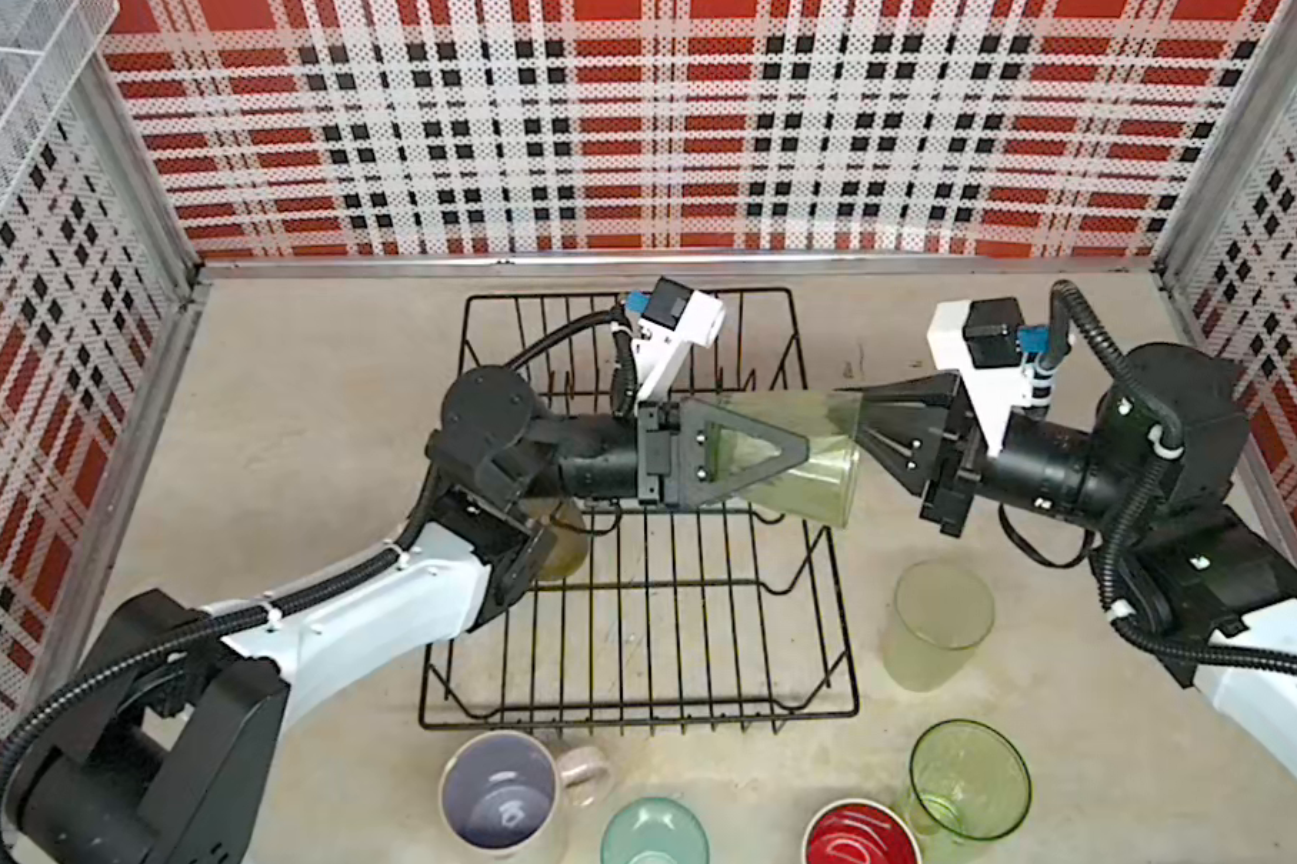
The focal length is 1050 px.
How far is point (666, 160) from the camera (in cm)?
119.0
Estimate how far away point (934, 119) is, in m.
1.146
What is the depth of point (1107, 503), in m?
0.607
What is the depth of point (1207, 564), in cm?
56.0
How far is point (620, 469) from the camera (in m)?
0.657
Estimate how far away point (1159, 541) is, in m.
0.590
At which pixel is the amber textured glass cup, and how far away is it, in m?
(564, 554), 0.941 m
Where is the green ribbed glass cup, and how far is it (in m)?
(834, 423), 0.682 m
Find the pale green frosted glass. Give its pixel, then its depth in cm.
(926, 643), 82.9 cm
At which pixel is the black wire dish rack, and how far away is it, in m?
(730, 613), 0.929 m
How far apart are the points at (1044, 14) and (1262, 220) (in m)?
0.333
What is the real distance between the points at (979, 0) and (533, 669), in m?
0.763
